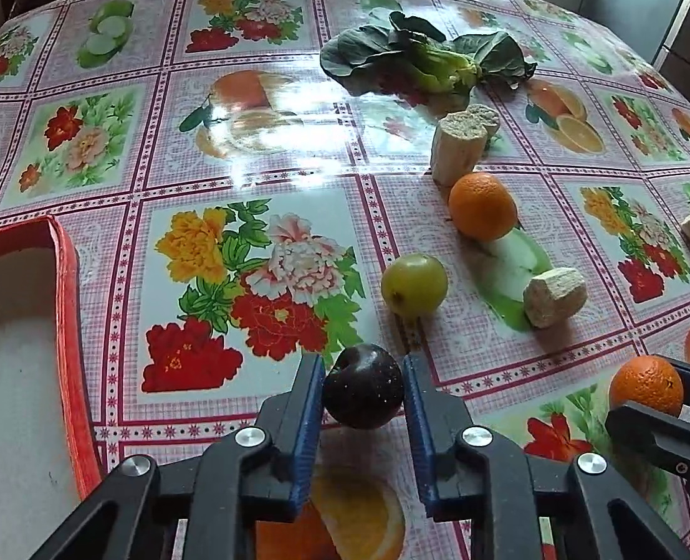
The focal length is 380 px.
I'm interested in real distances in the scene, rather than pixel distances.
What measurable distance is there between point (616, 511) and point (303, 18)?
349 millimetres

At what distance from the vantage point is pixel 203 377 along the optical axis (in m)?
0.135

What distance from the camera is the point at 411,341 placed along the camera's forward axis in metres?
0.152

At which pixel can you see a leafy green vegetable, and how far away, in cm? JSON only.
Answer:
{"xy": [431, 56], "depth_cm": 23.3}

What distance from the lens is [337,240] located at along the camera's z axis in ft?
0.572

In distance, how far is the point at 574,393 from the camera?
142 millimetres

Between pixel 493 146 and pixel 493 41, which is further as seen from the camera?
pixel 493 41

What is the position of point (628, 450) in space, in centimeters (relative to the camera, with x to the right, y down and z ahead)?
(12.8, 8.0, 12.7)

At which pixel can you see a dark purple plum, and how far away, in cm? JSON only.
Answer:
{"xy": [363, 383], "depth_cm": 11.4}

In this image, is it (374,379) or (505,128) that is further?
(505,128)

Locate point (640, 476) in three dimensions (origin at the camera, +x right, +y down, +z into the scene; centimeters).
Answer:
(13.3, 9.2, 11.9)

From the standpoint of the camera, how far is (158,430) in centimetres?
12.2

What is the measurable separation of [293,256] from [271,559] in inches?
4.86

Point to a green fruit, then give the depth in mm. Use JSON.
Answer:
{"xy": [415, 285], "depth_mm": 142}

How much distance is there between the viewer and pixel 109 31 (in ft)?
0.743

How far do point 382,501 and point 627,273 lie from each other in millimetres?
187

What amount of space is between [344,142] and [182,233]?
0.104 metres

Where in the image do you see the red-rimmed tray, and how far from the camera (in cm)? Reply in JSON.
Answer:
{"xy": [68, 304], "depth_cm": 11.8}

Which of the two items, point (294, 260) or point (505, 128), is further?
point (505, 128)

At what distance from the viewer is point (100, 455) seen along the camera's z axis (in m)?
0.112

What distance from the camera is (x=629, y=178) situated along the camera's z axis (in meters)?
0.236
